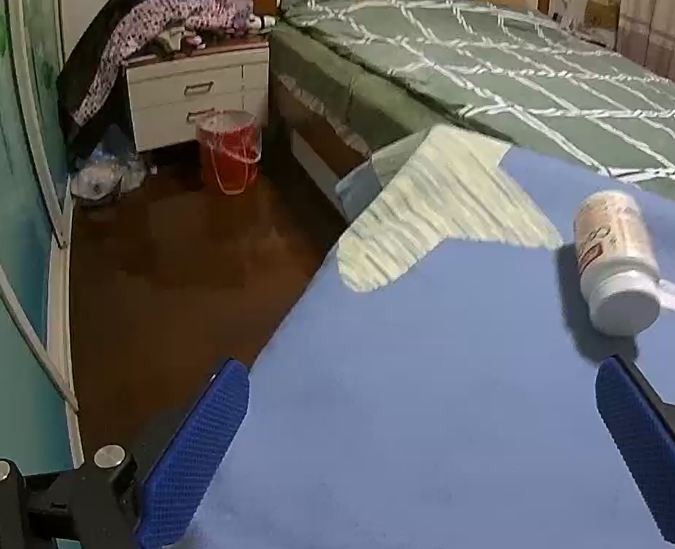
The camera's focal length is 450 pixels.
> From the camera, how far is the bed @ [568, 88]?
about 1.24m
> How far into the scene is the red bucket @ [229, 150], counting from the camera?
about 1.60m
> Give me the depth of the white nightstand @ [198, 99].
about 1.64m
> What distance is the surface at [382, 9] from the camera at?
about 1.65m
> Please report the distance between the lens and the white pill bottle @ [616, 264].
about 0.21m
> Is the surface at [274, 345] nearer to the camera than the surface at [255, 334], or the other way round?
the surface at [274, 345]
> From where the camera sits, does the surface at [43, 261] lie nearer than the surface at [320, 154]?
yes
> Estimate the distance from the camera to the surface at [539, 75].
about 1.32m
